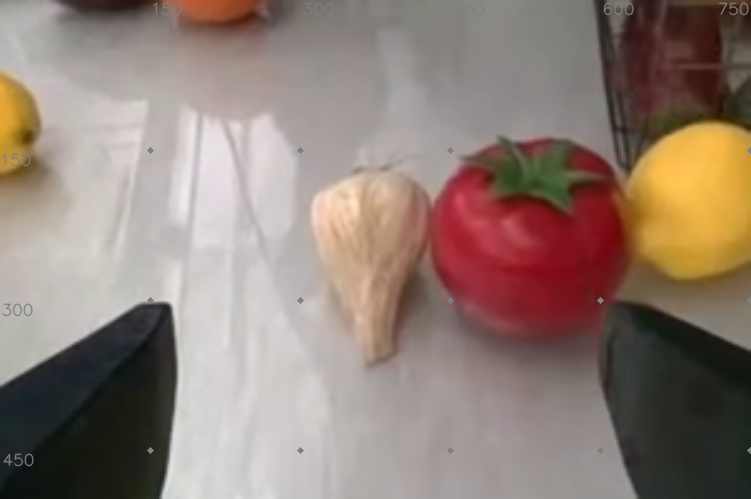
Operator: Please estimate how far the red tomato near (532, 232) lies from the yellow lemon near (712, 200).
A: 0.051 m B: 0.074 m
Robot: B
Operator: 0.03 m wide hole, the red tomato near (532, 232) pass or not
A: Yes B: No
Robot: B
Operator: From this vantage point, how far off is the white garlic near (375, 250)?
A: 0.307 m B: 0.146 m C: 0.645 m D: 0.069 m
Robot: A
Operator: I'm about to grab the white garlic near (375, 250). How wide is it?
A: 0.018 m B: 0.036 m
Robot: B
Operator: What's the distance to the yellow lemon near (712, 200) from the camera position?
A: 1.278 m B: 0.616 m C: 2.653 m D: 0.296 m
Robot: D
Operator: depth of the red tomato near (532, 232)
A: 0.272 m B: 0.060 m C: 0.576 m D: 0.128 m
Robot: A
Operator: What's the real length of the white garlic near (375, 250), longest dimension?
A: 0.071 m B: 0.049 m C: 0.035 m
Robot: A
